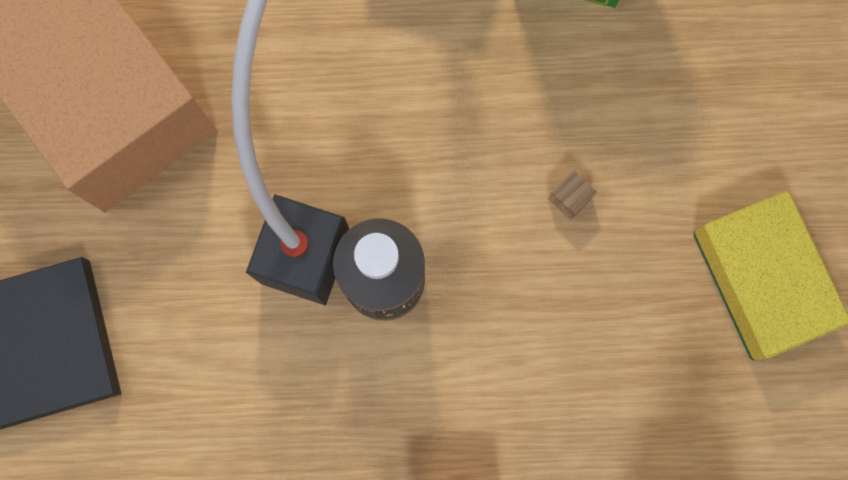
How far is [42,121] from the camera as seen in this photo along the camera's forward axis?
75.1 cm

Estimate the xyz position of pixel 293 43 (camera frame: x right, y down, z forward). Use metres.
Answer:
(-0.111, -0.167, 0.856)

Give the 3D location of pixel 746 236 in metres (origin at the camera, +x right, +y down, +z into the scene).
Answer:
(0.253, -0.003, 0.788)

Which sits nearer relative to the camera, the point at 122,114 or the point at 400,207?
the point at 122,114

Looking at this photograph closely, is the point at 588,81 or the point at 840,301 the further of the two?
the point at 588,81

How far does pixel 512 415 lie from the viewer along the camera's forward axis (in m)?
0.804

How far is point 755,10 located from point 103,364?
24.22 inches

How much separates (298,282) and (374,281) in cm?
7.3

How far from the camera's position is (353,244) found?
28.10 inches

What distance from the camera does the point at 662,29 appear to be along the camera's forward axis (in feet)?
2.815

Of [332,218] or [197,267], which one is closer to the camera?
[332,218]

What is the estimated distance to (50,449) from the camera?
80.0cm

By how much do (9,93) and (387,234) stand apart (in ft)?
1.007

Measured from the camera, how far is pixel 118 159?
758 mm

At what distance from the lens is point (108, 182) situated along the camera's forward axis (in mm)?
782

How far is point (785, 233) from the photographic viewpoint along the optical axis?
78.9cm

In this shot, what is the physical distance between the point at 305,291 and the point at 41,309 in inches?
8.73
